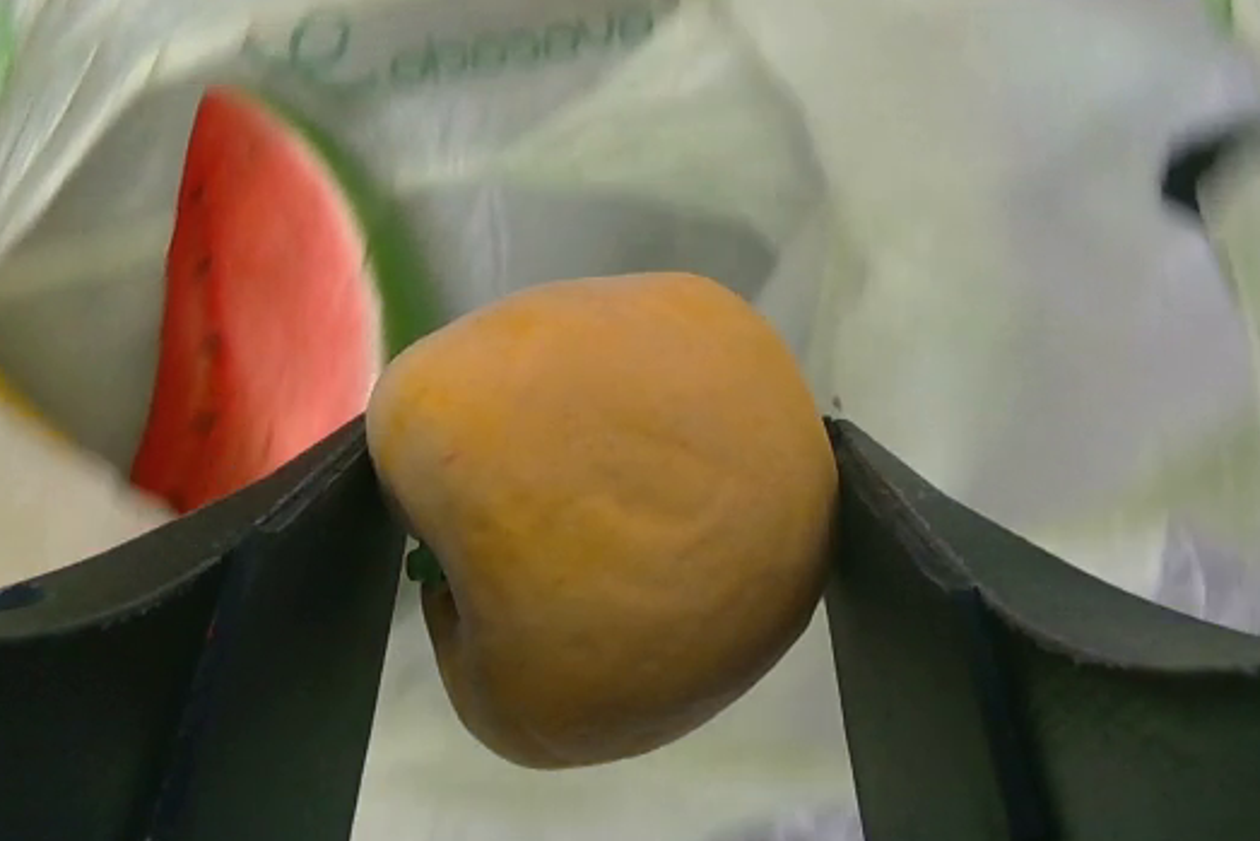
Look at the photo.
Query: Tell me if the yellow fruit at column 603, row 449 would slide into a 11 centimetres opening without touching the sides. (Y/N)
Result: Y
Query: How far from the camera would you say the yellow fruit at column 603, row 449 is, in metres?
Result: Around 0.113 metres.
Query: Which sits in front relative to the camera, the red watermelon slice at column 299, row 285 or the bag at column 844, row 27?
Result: Looks like the red watermelon slice.
